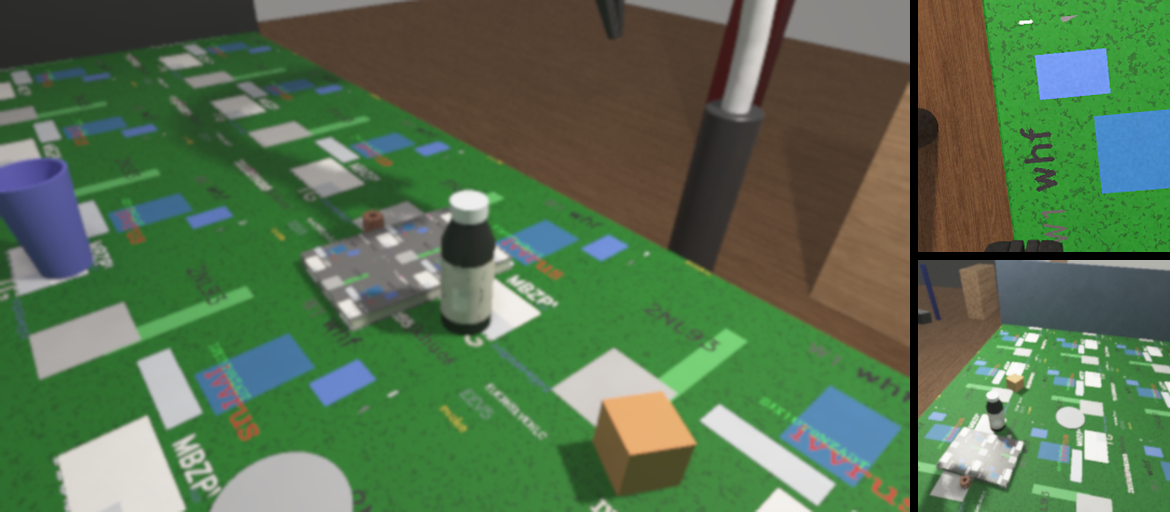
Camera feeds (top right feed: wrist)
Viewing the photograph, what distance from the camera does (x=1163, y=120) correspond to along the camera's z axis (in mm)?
290

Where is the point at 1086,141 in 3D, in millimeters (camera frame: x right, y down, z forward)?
(27, 10, 301)

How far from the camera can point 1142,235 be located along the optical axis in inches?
12.00

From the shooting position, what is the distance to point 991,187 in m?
1.121

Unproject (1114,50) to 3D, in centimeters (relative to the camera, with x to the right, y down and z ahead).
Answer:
(4.4, -4.7, 28.8)

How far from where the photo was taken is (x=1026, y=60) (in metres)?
0.299

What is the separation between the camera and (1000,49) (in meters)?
0.300

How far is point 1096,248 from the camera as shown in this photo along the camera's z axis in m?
0.312

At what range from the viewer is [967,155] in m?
1.118

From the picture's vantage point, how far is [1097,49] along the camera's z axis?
0.290 metres

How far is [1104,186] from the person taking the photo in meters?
0.304
